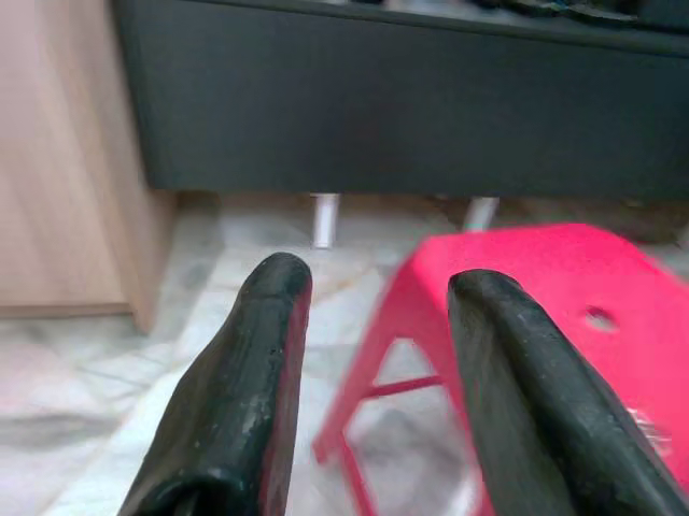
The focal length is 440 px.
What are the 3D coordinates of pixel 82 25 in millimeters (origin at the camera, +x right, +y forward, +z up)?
(-322, 515, 277)

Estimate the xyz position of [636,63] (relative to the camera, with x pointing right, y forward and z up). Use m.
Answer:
(0.523, 0.798, 0.355)

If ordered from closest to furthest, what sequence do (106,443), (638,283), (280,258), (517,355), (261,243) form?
(517,355) < (280,258) < (638,283) < (106,443) < (261,243)

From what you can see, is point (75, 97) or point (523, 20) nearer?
point (75, 97)

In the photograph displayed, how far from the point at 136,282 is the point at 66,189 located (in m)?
0.197

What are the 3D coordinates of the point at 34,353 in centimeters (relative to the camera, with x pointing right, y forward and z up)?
(-54.4, 74.0, -16.5)

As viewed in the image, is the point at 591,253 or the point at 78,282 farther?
the point at 78,282

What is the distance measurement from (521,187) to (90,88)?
2.582ft

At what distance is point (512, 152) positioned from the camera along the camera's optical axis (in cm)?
86.3

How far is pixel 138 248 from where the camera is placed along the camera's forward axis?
0.734 meters

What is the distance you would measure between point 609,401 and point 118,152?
70.6cm

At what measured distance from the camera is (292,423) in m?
0.074

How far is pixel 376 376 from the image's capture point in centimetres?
47.1

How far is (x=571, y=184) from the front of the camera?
0.938 m

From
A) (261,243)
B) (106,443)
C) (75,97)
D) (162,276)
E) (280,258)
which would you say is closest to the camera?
(280,258)

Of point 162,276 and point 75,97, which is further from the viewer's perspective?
point 162,276

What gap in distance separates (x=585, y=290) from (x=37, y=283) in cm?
76.0

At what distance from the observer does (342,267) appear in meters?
0.996

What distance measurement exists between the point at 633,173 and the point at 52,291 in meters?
1.152

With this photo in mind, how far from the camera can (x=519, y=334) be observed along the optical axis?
7.0cm

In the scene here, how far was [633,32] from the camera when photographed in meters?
0.820

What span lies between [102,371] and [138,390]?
76 mm

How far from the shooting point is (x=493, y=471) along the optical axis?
76mm
